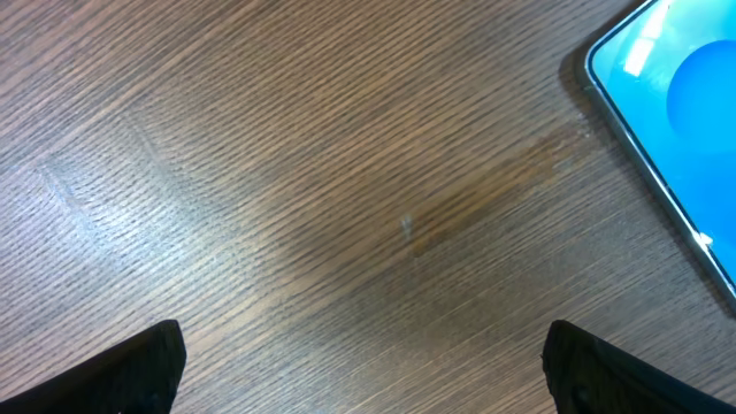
Please report the left/right offset of the phone at [658, 64] from the gripper. Answer in centimeters. Format: JSON Use signs: + is right.

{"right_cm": 11.1}

Would moving the gripper 10cm in its pointing direction leave it still before the phone at [658, 64]? Format: JSON

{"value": false}

How much up or down, in tool terms, separates the jaws' aim from the phone at [658, 64], in centimeters? Format: JSON Use signs: + is up.

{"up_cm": 5.9}

